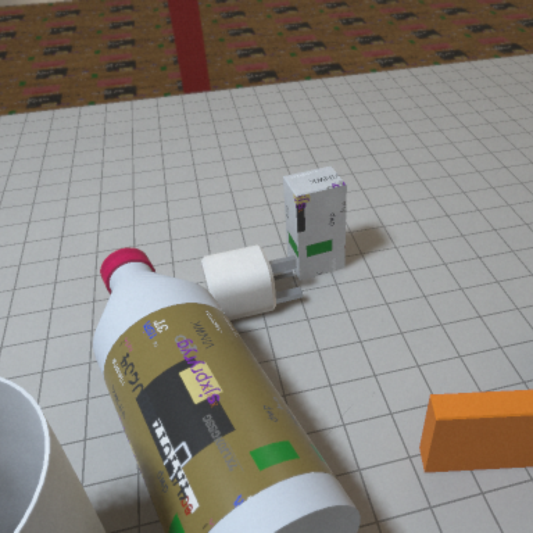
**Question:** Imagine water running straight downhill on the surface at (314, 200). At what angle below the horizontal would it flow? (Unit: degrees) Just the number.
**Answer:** 90

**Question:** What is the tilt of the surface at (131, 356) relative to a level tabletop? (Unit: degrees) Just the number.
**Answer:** 36

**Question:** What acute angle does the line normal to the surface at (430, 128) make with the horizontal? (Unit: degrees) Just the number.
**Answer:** 90

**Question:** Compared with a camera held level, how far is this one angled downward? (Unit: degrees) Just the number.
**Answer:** 41

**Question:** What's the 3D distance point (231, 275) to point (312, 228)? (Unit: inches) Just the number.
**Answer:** 2.5

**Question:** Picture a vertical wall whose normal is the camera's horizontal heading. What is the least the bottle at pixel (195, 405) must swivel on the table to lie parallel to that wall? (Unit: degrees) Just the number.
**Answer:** 63

